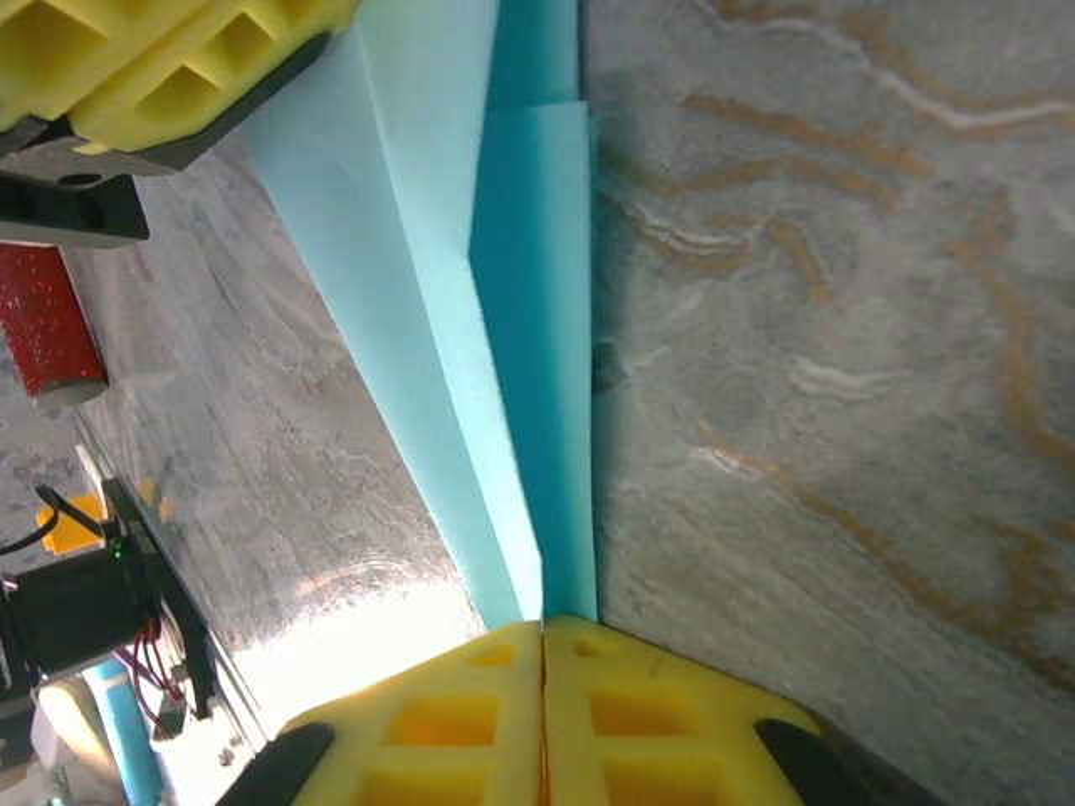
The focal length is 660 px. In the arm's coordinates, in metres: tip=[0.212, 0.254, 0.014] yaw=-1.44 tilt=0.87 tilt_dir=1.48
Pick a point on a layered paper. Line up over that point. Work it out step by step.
Layered paper: pixel (504, 336)
Where the gripper would land: (566, 640)
Error right in the picture ≈ -0.005 m
Error up in the picture ≈ 0.044 m
Picture right, in the arm's axes = (cos(yaw), sin(yaw)) = (cos(-1.44), sin(-1.44)) = (0.130, -0.991)
Picture up, in the arm's axes = (-sin(yaw), cos(yaw)) = (0.991, 0.130)
Move = error right × picture right + error up × picture up = -0.005 × (0.130, -0.991) + 0.044 × (0.991, 0.130) = (0.043, 0.011) m
New position = tip + move = (0.212, 0.254) + (0.043, 0.011) = (0.255, 0.265) m
Distance to move = √(0.043² + 0.011²) = 0.044 m
Lined up before moving (within 0.02 m)? 0.044 ≥ 0.02, so no
